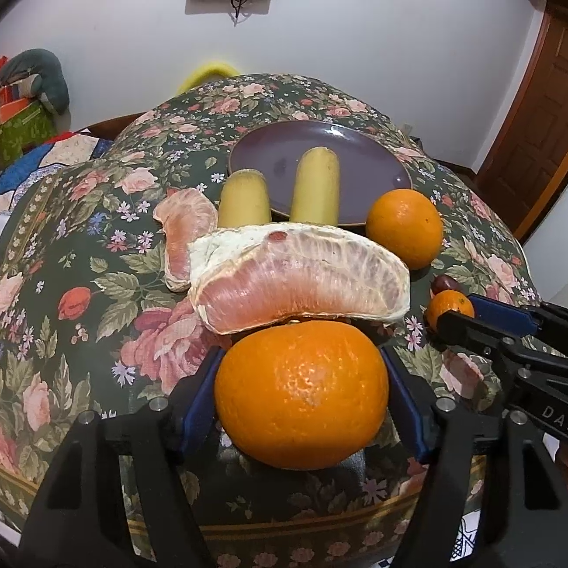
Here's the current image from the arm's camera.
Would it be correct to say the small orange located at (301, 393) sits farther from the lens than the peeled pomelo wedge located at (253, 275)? no
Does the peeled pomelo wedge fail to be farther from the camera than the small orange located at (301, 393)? no
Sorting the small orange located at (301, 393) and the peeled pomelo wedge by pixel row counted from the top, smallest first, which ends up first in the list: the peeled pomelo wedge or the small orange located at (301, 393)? the peeled pomelo wedge
